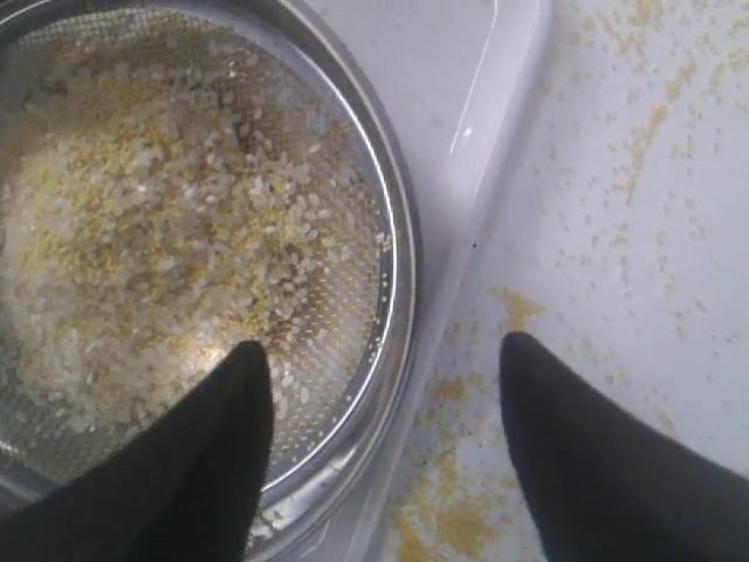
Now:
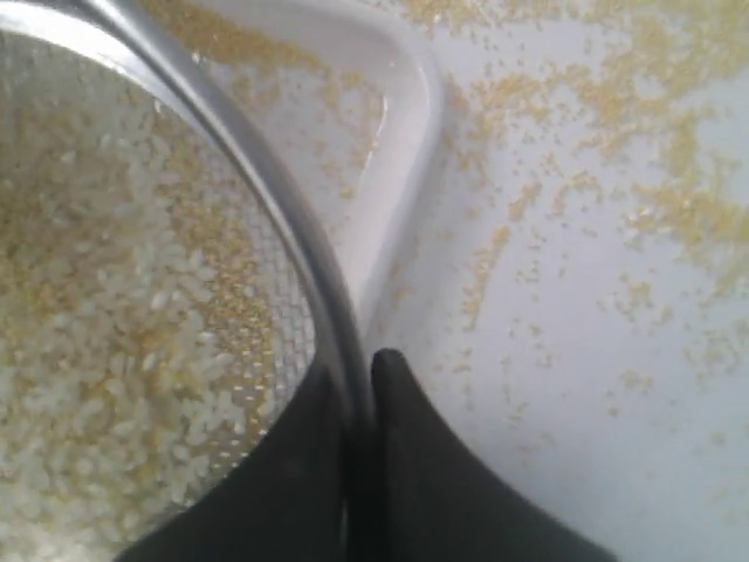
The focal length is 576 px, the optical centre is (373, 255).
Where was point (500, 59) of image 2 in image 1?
out of view
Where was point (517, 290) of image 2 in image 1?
[672, 165]
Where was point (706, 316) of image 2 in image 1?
out of view
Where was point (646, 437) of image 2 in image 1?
out of view
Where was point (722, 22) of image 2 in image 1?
out of view
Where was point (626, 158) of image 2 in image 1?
out of view
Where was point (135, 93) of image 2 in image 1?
out of view
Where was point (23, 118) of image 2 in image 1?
out of view
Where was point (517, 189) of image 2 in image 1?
[675, 68]
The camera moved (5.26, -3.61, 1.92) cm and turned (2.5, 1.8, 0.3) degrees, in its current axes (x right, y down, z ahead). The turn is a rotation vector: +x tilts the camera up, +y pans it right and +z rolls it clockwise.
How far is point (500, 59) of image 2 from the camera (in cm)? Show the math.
Match in image 1: out of view, so can't triangulate
Depth ~ 19.9 cm
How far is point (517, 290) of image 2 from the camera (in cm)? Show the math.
Match in image 1: (672, 165)
Lens distortion: small
Without the rotation = (672, 165) rotated by (-2.5, -1.8, -0.3) degrees = (647, 190)
Disparity in x = 647 - 517 = 130 px
Pixels from centre = 647 - 373 = 274 px
Depth = (focal length * move right - pixels from centre * move ahead) / disparity = (576 * 5.26 - 274 * 1.92) / 130 = (3029.76 - 526.08) / 130 = 2503.68 / 130 = 19.3 cm
